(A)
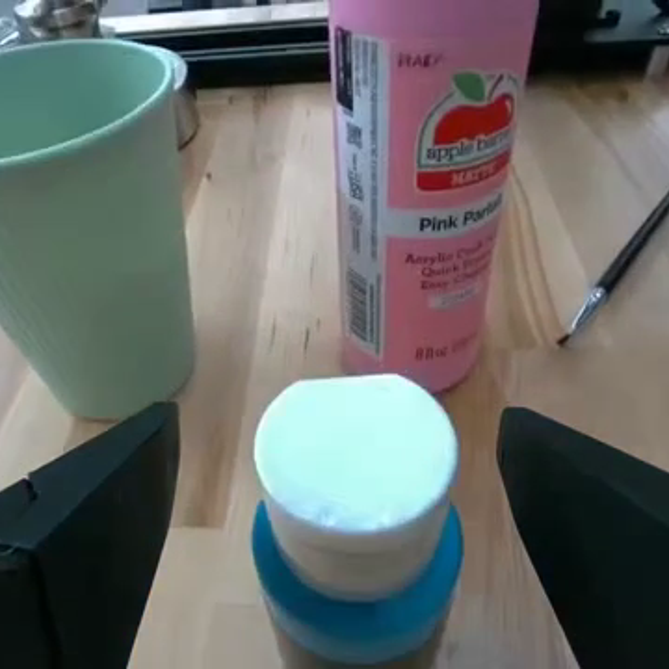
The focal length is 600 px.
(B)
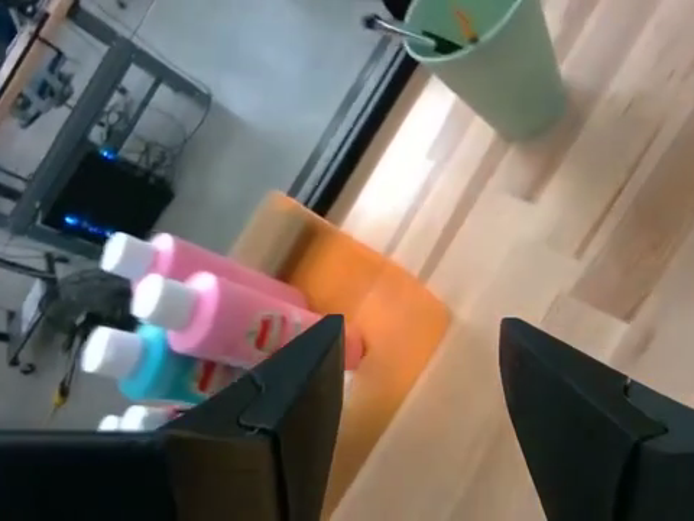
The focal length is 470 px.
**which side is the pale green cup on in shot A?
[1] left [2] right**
[1]

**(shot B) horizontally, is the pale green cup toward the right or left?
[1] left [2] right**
[2]

